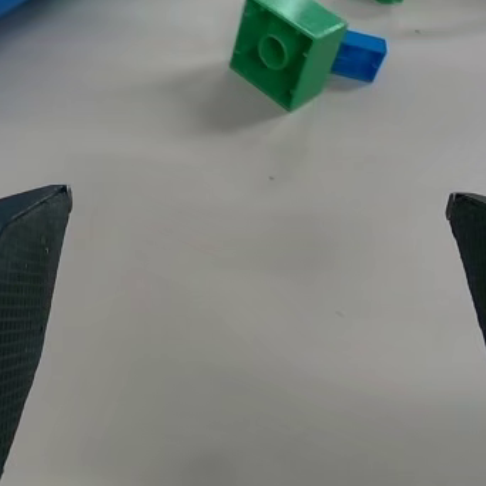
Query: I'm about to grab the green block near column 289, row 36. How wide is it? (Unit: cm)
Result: 4
